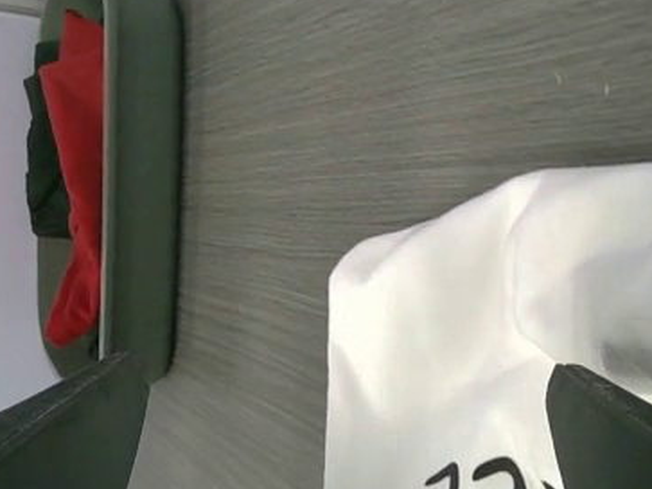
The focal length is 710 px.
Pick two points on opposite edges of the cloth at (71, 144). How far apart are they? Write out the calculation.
Actual span ~ 27.8 cm
Edges: (71, 11), (71, 342)
Span in pixels = 342 - 11 = 331 px
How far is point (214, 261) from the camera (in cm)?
49.2
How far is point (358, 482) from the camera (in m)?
0.272
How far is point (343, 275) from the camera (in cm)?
28.1
